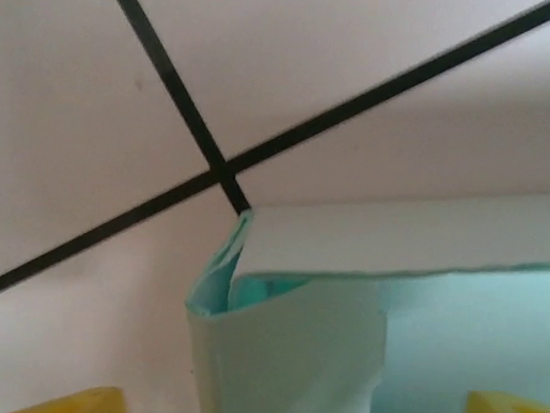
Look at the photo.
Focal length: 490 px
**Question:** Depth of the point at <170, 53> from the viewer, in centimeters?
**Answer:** Close to 10.5 cm.

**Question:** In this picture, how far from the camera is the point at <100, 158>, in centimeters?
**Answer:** The point at <100, 158> sits about 11.3 cm away.

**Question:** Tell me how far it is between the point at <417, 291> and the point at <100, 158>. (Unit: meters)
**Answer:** Approximately 0.081 m.

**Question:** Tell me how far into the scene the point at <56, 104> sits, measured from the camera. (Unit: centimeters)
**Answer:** Close to 11.0 cm.

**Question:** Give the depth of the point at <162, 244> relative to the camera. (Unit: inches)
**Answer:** It's roughly 4.7 in from the lens.

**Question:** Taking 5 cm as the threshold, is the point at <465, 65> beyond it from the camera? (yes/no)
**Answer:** yes

